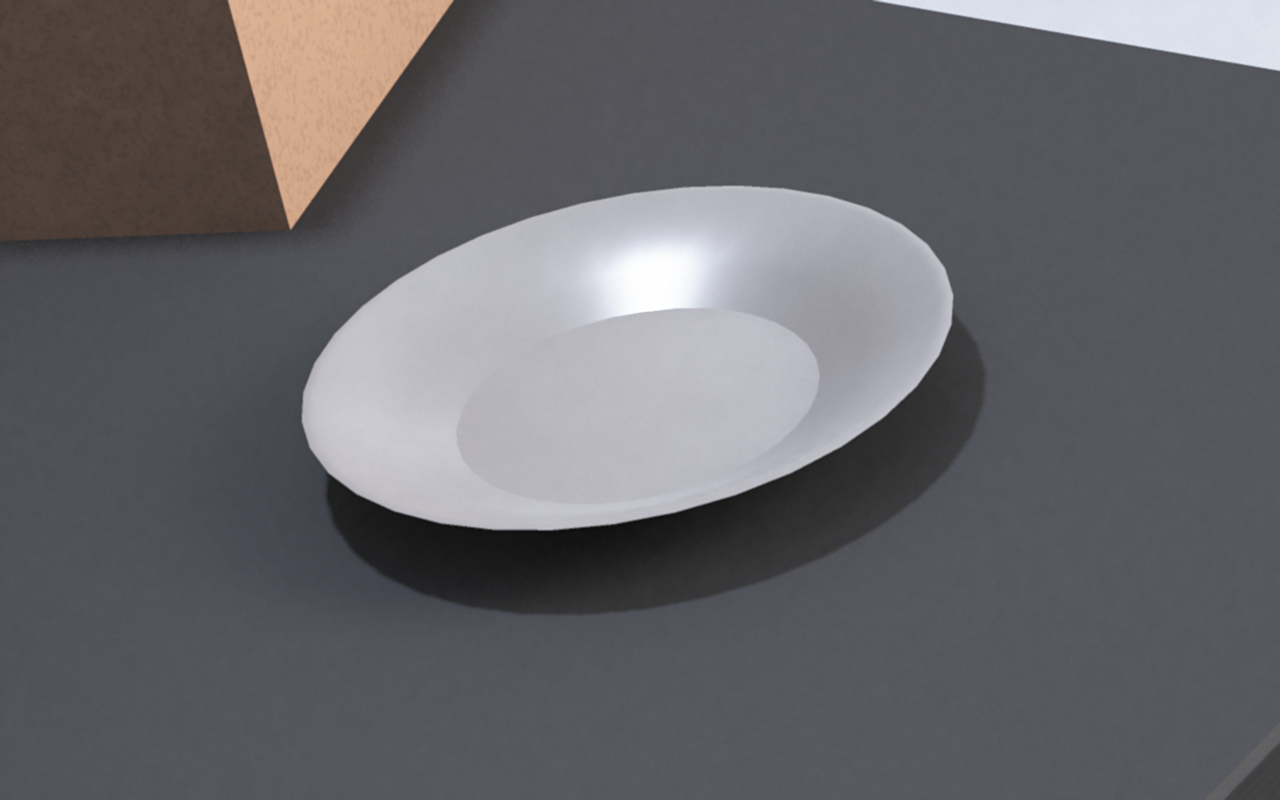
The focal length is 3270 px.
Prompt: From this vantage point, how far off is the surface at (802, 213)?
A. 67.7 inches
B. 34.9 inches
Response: B.

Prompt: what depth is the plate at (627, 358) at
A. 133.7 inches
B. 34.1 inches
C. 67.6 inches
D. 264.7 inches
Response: B.

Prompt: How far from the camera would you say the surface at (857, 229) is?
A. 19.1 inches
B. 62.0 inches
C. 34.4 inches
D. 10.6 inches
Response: C.

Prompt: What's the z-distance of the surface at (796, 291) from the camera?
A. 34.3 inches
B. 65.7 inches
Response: A.

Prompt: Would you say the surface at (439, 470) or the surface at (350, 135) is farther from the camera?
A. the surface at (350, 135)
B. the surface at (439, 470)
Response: A.

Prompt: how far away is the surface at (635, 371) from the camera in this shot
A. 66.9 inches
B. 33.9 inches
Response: B.

